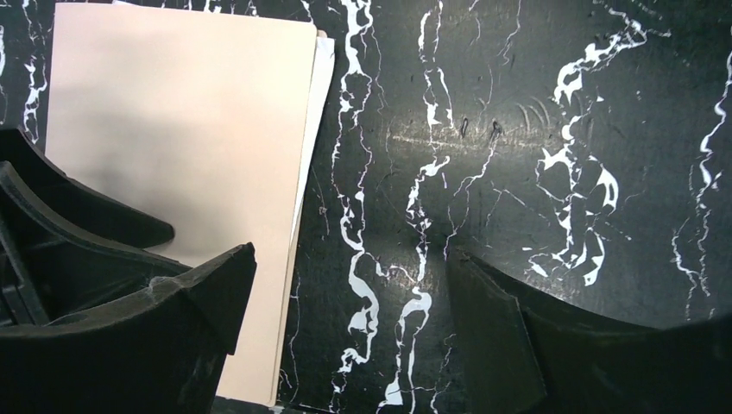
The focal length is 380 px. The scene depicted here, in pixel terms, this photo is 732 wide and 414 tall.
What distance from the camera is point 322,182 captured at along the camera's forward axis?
0.952 feet

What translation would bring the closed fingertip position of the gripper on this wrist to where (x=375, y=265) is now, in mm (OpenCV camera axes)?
(14, 24, 135)

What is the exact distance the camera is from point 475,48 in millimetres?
258

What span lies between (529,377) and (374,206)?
212 millimetres

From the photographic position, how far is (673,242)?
237 millimetres

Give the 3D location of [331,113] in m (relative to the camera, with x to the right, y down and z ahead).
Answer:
(-0.026, -0.074, 0.285)

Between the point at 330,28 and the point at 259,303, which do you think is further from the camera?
the point at 259,303

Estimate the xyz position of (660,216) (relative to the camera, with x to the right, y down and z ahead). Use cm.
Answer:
(18.9, 0.4, 23.8)

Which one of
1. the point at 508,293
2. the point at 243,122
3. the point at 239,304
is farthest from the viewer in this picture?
the point at 243,122

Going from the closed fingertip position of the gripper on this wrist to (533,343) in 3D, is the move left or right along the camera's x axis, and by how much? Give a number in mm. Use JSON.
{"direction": "right", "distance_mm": 41}

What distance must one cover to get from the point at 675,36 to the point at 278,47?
26.8cm

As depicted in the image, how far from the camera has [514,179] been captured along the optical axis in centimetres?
25.7

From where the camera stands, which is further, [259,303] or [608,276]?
[259,303]

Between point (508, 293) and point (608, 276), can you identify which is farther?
point (608, 276)

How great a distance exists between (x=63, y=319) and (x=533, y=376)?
0.717ft

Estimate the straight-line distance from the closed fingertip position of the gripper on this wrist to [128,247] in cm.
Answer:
13.8

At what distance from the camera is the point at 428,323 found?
278 mm

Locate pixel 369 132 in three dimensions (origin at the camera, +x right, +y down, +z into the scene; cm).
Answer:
(0.2, -5.8, 27.9)

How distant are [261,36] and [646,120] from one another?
0.279 meters

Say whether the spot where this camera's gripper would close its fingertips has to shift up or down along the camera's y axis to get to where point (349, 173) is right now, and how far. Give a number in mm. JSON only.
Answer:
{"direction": "up", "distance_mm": 46}

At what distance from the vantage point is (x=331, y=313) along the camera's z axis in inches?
11.61

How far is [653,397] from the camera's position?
0.048 metres

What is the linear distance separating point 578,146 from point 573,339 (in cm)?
22.5

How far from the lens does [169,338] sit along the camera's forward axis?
8.4 centimetres

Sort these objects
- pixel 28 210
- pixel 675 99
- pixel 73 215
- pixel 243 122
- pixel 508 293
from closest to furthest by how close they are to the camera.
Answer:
pixel 508 293, pixel 28 210, pixel 675 99, pixel 73 215, pixel 243 122

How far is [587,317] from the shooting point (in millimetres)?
77

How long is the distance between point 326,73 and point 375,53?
39mm
